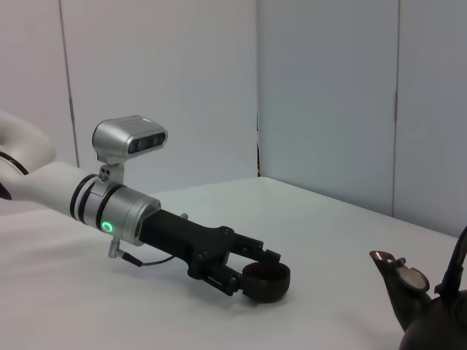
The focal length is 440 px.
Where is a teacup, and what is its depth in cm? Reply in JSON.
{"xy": [268, 281], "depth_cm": 44.5}
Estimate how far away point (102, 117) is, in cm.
85.4
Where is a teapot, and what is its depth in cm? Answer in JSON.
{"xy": [438, 329], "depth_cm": 27.2}
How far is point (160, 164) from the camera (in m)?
0.929
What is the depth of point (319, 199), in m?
0.844
